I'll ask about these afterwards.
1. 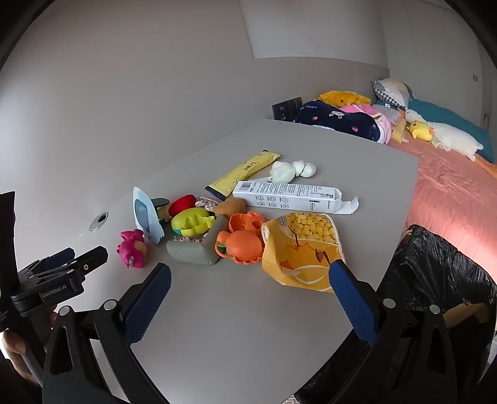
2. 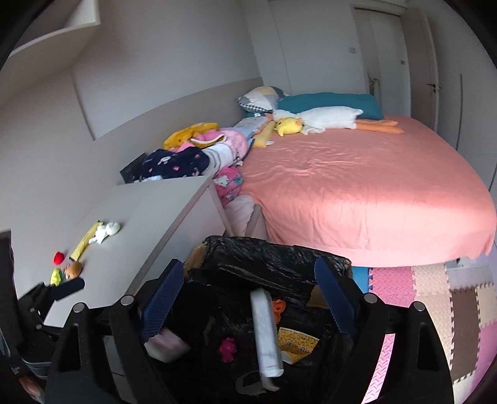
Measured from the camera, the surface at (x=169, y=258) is 13 inches away.
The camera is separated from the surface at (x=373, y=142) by 40 inches.
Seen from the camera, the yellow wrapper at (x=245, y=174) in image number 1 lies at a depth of 12 inches.
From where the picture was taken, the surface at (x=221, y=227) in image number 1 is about 9 inches away.
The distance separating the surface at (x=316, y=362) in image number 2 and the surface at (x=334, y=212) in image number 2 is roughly 23 inches.
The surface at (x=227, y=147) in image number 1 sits 18 inches from the camera.
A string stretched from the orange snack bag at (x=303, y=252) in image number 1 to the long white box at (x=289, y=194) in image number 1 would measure 4 inches.
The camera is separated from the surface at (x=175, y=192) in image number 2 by 17 inches.
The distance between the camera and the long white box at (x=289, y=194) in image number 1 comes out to 9 inches.
